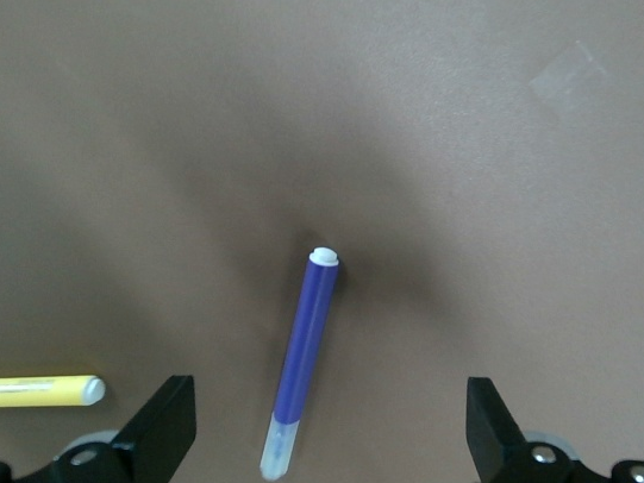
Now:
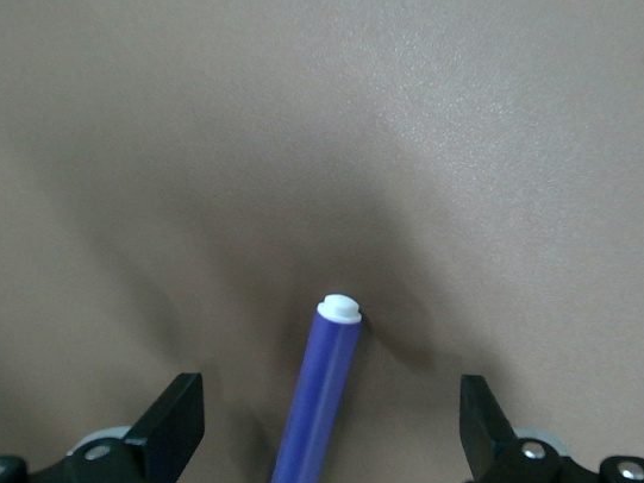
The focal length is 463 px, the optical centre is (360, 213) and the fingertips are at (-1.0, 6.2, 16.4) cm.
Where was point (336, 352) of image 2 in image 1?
[320, 289]
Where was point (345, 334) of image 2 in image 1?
[327, 275]
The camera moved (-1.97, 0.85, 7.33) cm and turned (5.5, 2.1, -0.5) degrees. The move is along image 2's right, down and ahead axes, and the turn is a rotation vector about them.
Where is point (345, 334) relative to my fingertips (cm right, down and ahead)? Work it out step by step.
Match in image 1: (327, 275)
Lens distortion: small
With the camera's turn undone = (327, 275) rotated by (-5.5, -2.1, 0.5) degrees = (308, 321)
Shift in x = 308 - 345 = -37 px
Pixels from centre = 308 - 360 = -52 px
Depth = (focal length * move right - pixels from centre * move ahead) / shift = (463 * (-1.97) - (-52) * 7.33) / (-37) = (-912.11 - (-381.16)) / (-37) = -530.95 / (-37) = 14.4 cm
Right of the camera = (x - centre x) * depth / focal length = (345 - 360) * 14.4 / 463 = -0.5 cm
Down from the camera = (y - centre y) * depth / focal length = (334 - 213) * 14.4 / 463 = 3.8 cm
From the fingertips = (right, down, depth) - fingertips = (-0.5, 3.8, 14.4) - (-1.0, 6.2, 16.4) = (0.5, -2.4, -2.0) cm
Would the fingertips close on that exact spot? no
